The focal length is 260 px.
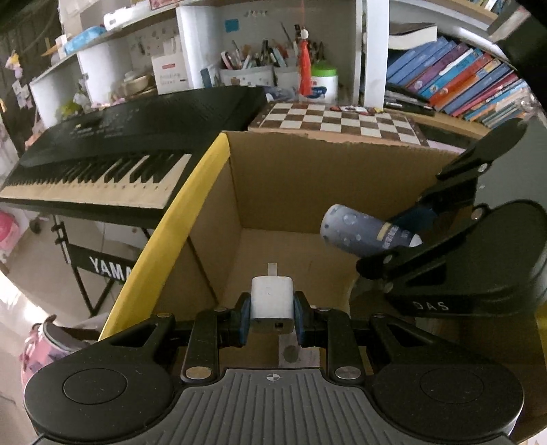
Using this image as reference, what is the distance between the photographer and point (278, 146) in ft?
0.670

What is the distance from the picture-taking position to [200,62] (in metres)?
0.524

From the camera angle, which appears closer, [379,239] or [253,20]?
[379,239]

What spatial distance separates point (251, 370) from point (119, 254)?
4.227 ft

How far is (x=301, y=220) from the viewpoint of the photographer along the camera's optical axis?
26.1cm

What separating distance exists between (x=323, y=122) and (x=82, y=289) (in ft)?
3.908

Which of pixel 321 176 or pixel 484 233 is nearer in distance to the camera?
pixel 484 233

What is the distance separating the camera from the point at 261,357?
0.624 feet

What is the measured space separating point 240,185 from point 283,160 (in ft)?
0.165

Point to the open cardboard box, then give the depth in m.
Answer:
(291, 178), 0.225 m

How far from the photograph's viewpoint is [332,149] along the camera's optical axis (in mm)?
197

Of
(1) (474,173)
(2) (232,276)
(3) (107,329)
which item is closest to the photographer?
(3) (107,329)

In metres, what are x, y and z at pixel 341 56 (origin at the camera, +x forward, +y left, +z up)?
(0.549, -0.180, 0.483)

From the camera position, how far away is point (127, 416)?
3.9 cm

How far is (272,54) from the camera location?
537 millimetres

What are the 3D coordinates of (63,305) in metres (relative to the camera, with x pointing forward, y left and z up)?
(1.012, 1.171, -0.381)

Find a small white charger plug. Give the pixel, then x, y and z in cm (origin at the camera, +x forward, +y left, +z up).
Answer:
(272, 303), at (13.1, 0.1, -3.5)

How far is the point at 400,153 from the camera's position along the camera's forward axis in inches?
7.30

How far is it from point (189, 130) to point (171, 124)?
5.9cm
